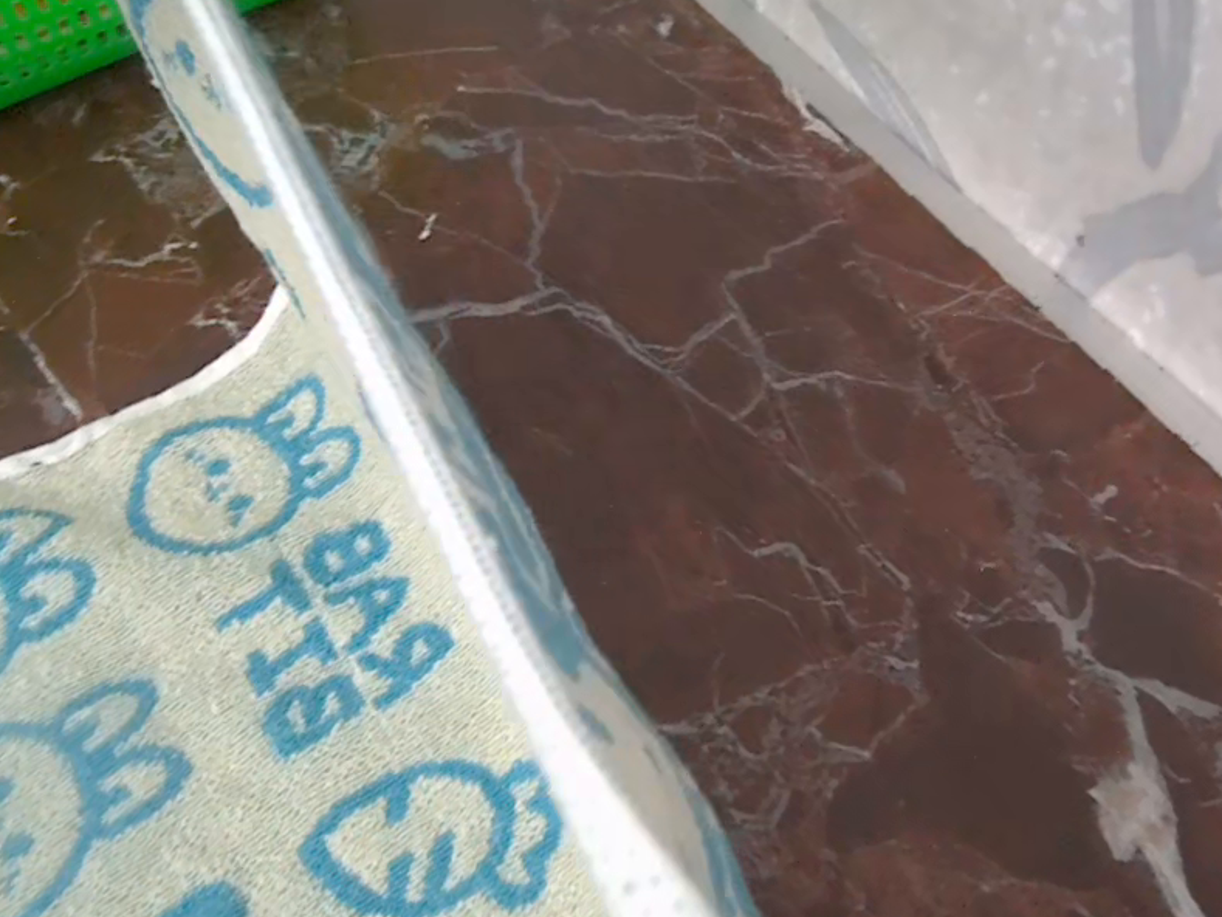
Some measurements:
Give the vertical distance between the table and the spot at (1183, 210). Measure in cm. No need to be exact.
3 centimetres

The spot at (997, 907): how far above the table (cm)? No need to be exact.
0 centimetres

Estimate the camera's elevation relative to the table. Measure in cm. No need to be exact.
27 centimetres

